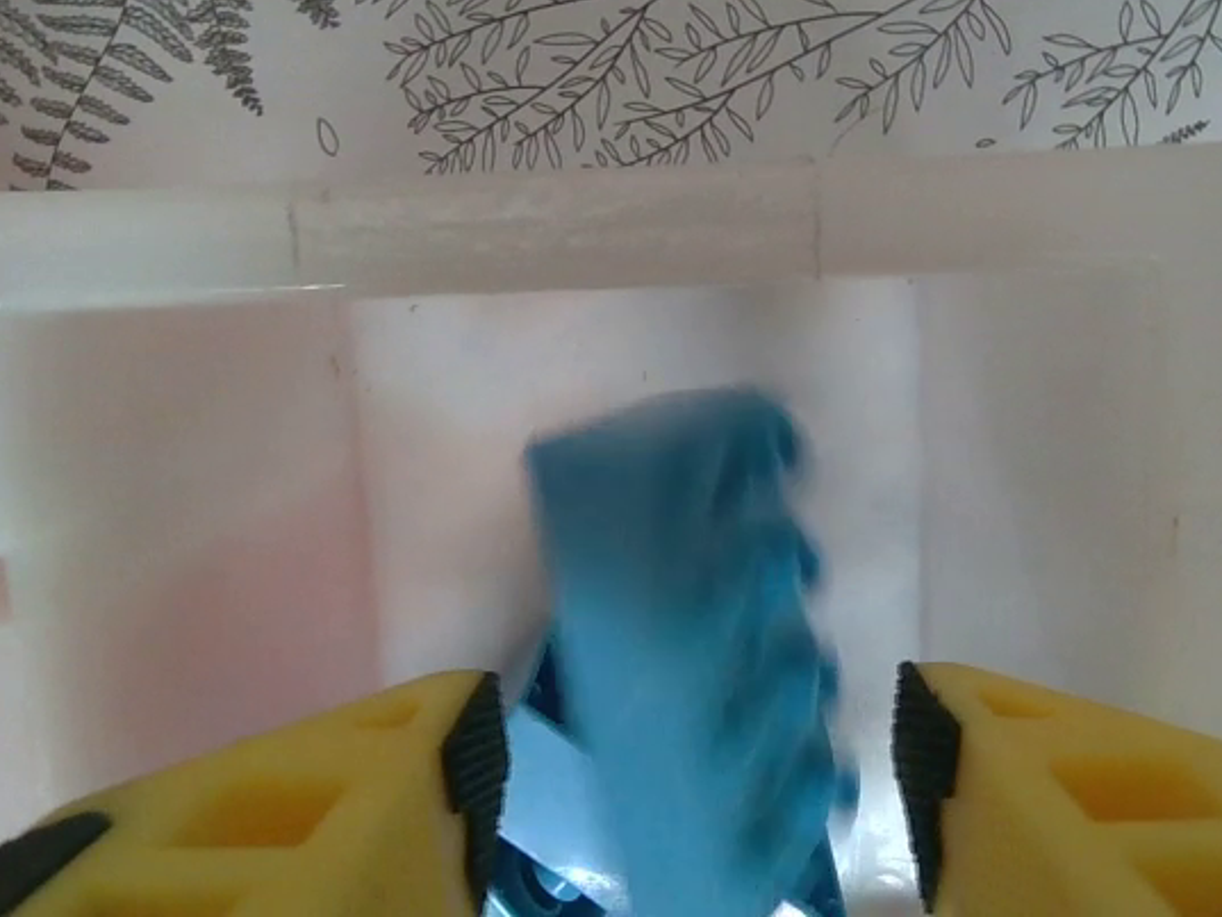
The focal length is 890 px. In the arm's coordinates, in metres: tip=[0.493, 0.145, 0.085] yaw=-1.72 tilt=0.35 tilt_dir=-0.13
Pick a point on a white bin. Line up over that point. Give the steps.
White bin: pixel (570, 246)
Where the gripper would land: (699, 637)
Offset right in the image ~ -0.010 m
Offset up in the image ~ 0.047 m
Image right, in the arm's axes = (cos(yaw), sin(yaw)) = (cos(-1.72), sin(-1.72)) = (-0.149, -0.989)
Image up, in the arm's axes = (-sin(yaw), cos(yaw)) = (0.989, -0.149)
Move = offset right * image right + offset up * image up = -0.010 * (-0.149, -0.989) + 0.047 * (0.989, -0.149) = (0.048, 0.003) m
Goal = tip + move = (0.493, 0.145) + (0.048, 0.003) = (0.541, 0.148) m
Length of the move = sqrt(0.048**2 + 0.003**2) = 0.048 m
Lined up already (within 0.02 m)? 0.048 >= 0.02, so no
